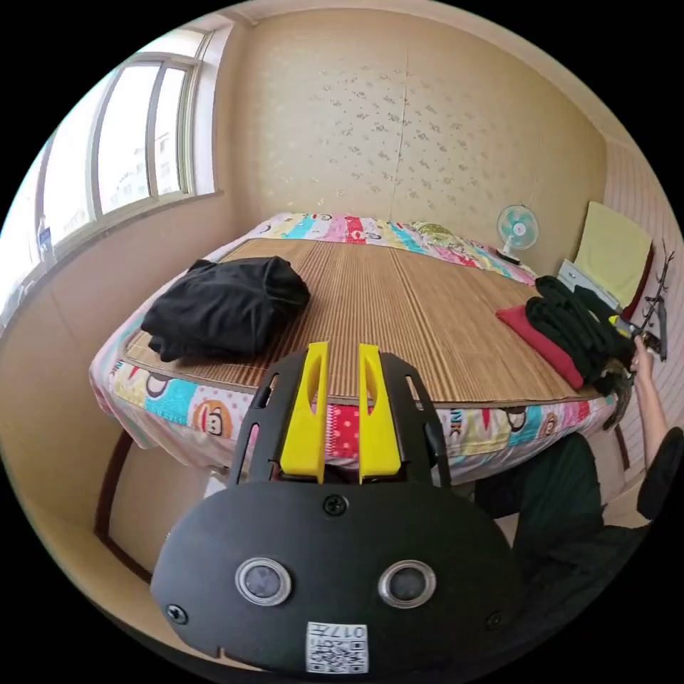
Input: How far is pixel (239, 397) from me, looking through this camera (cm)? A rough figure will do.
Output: Pixel (239, 397) sits about 34 centimetres away.
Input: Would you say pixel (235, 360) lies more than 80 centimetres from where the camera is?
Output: No.
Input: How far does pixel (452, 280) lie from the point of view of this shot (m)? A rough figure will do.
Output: The camera is 0.79 metres from pixel (452, 280).
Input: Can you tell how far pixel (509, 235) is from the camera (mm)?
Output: 1250 millimetres, roughly.
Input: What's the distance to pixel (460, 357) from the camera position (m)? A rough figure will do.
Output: Maybe 0.45 metres.
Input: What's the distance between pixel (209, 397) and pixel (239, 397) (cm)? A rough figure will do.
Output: It's about 7 centimetres.
